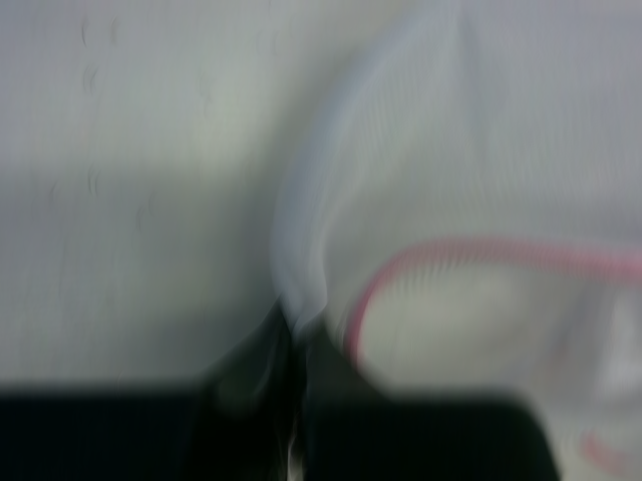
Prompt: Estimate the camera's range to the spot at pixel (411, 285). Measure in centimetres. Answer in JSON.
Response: {"value_cm": 16.5}

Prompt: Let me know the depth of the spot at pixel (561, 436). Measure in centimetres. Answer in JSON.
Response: {"value_cm": 19.8}

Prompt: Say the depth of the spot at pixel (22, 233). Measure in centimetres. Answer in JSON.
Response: {"value_cm": 11.8}

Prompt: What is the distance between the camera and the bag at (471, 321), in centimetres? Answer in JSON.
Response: {"value_cm": 17.7}

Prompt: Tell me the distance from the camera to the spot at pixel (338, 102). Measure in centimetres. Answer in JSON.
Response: {"value_cm": 14.2}

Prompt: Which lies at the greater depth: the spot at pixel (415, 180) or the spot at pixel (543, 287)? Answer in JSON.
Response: {"value": "spot at pixel (543, 287)"}

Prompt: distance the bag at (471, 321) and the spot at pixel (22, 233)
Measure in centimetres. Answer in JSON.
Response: {"value_cm": 17.4}

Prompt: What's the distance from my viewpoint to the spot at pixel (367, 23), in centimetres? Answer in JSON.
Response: {"value_cm": 14.5}

